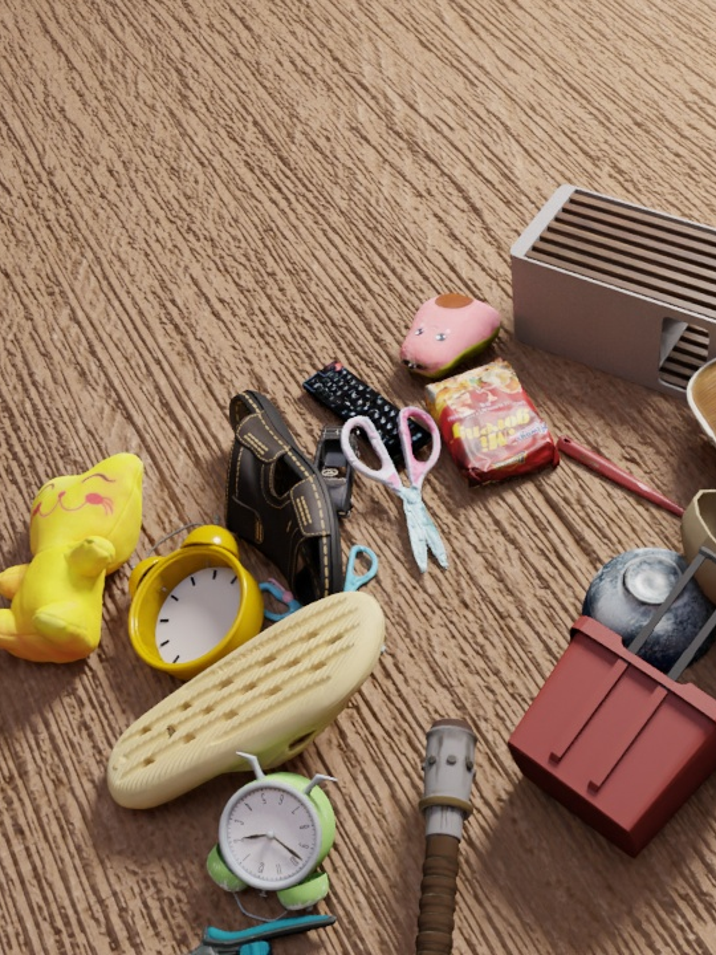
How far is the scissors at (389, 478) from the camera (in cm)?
110.7
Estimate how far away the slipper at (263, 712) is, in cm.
96.3
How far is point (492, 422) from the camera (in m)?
1.14
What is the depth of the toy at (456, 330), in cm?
121.8
